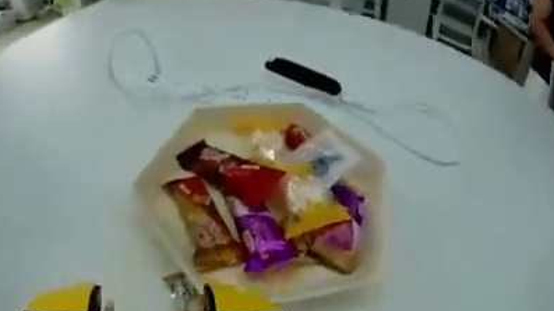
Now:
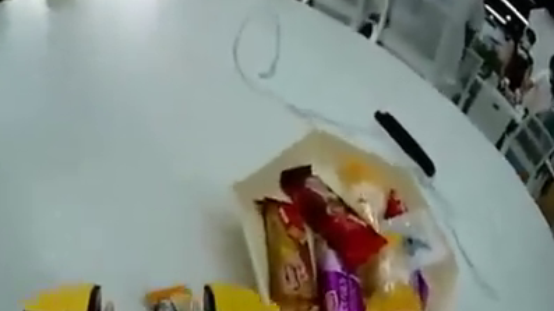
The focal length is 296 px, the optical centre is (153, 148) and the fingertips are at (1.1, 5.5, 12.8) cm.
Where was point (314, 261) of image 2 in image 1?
[227, 213]
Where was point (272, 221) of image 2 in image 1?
[177, 197]
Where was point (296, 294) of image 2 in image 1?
[214, 245]
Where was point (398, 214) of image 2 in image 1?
[301, 142]
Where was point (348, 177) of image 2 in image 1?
[244, 132]
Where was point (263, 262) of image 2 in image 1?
[176, 234]
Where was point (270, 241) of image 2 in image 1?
[181, 214]
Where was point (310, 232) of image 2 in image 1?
[216, 191]
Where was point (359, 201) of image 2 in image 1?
[254, 149]
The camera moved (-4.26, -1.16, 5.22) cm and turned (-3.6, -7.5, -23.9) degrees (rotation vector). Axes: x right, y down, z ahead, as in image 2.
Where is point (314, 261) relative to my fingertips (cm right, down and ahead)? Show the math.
Same point in image 1: (227, 213)
Lens distortion: too large to triangulate
Depth ≈ 15.6 cm
Right of the camera ≈ 10.1 cm
Down from the camera ≈ 7.1 cm
Offset = (right, down, depth) - fingertips = (10.1, 7.1, 15.6) - (1.1, 5.5, 12.8) = (9.0, 1.6, 2.8) cm
Is that point where the fingertips would close? no
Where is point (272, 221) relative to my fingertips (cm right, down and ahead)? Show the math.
Same point in image 1: (177, 197)
Lens distortion: too large to triangulate
Depth ≈ 17.4 cm
Right of the camera ≈ 7.6 cm
Down from the camera ≈ 4.6 cm
Offset = (right, down, depth) - fingertips = (7.6, 4.6, 17.4) - (1.1, 5.5, 12.8) = (6.5, -0.9, 4.6) cm
Is that point where the fingertips would close? no
